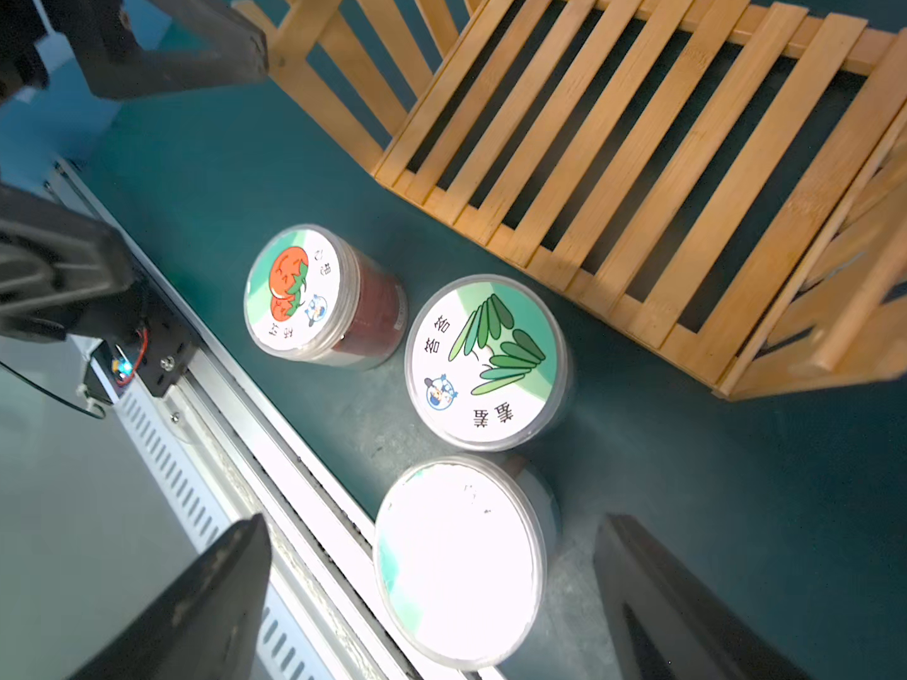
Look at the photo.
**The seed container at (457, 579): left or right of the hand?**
Right

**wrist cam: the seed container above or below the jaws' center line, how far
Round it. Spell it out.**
Down by four inches

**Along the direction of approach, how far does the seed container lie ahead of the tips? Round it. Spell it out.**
Two inches

